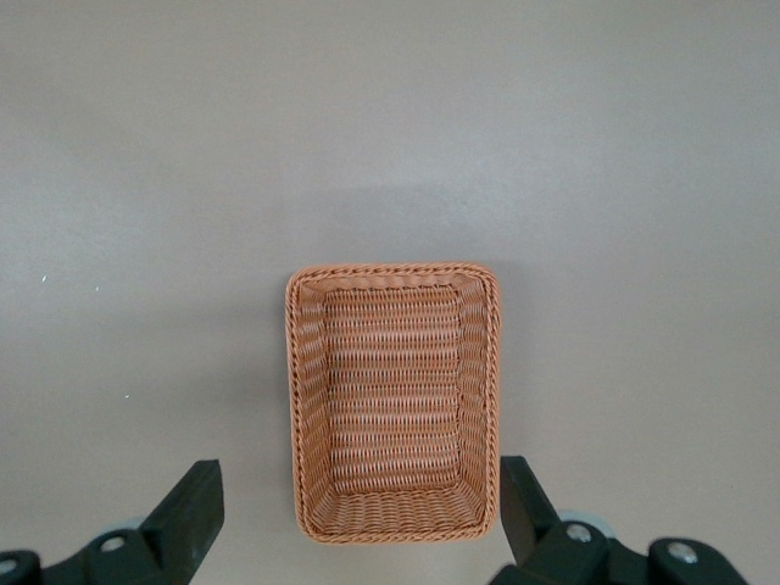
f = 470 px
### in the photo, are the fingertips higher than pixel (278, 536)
Yes.

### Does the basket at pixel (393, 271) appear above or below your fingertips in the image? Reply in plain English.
The basket at pixel (393, 271) appears above the fingertips in the image.

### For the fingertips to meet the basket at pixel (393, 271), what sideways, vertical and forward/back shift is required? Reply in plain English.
To get to the basket at pixel (393, 271): 1.4 cm right, 4.3 cm up and 37.5 cm forward.

